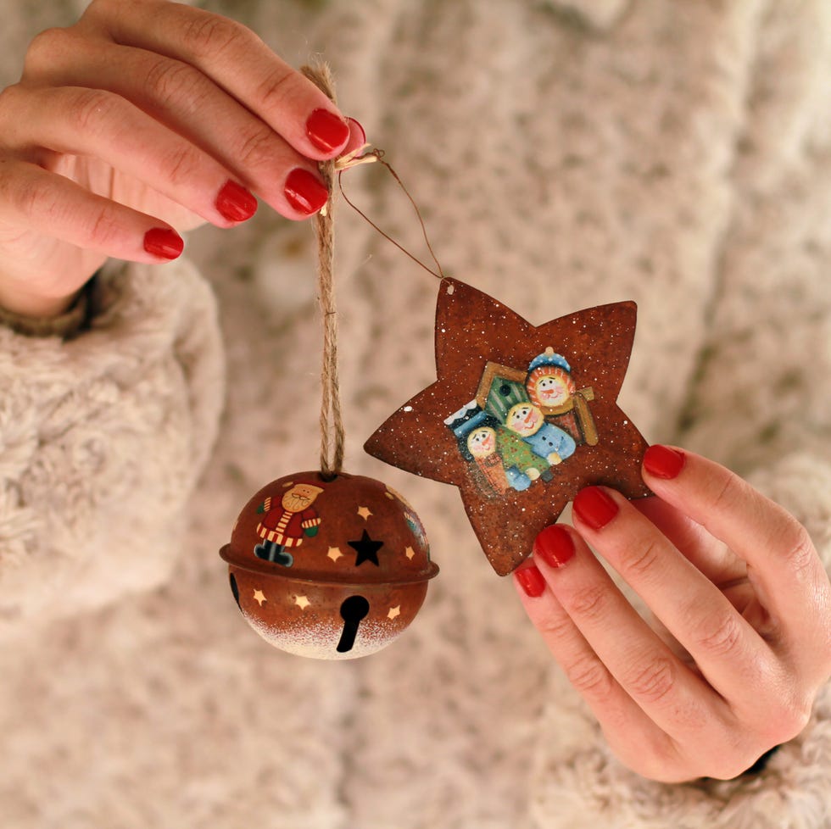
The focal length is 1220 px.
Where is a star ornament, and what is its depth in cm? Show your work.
Position in the image: (520, 417)
Edge pixels: (461, 496), (601, 305)
Size in pixels = sqrt((601 - 461)^2 + (496 - 305)^2) = 237 px
Physical size: about 8.0 cm
Depth = focal length * physical size / size in pixels = 1220 * 8.0 / 237 = 41.2 cm
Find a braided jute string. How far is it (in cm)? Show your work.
Position in the image: (328, 282)
Edge pixels: (328, 69), (328, 479)
Size in pixels = 479 - 69 = 410 px
Physical size: about 13.5 cm
Depth = focal length * physical size / size in pixels = 1220 * 13.5 / 410 = 40.2 cm
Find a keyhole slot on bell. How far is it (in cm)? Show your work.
Position in the image: (352, 620)
Edge pixels: (342, 653), (359, 596)
Size in pixels = sqrt((359 - 342)^2 + (653 - 596)^2) = 59 px
Physical size: about 1.8 cm
Depth = focal length * physical size / size in pixels = 1220 * 1.8 / 59 = 37.2 cm
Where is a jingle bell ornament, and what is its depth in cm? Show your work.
Position in the image: (328, 564)
Edge pixels: (220, 552), (432, 577)
Size in pixels = sqrt((432 - 220)^2 + (577 - 552)^2) = 213 px
Physical size: about 6.7 cm
Depth = focal length * physical size / size in pixels = 1220 * 6.7 / 213 = 38.4 cm
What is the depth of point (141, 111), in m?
0.401
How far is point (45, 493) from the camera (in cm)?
46.8
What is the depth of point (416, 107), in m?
0.548
